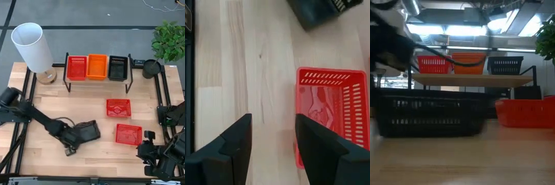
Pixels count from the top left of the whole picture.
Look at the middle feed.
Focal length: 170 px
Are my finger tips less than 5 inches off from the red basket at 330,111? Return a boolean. false
